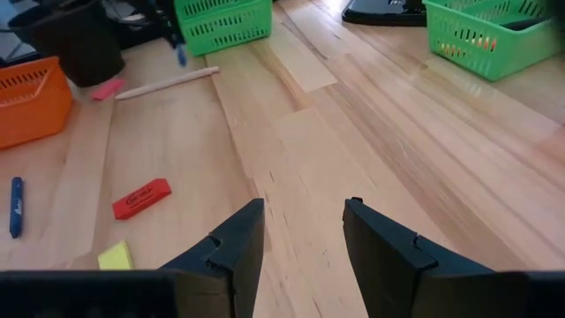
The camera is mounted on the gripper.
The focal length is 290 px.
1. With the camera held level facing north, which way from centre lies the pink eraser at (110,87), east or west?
west
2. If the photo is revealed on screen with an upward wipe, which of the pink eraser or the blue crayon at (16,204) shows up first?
the blue crayon
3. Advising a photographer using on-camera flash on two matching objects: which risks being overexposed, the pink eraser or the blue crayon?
the blue crayon
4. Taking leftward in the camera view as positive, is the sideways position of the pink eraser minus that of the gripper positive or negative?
positive
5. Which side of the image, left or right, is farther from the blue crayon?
right
